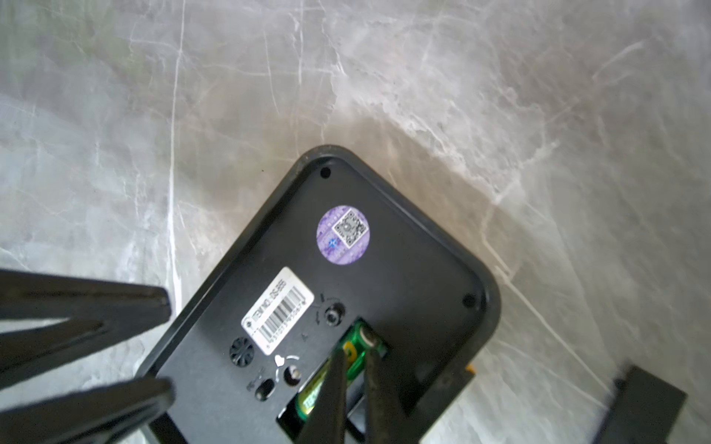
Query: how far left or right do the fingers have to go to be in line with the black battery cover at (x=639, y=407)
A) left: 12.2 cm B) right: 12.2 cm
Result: B
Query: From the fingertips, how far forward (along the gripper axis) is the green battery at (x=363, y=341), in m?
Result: 0.006 m
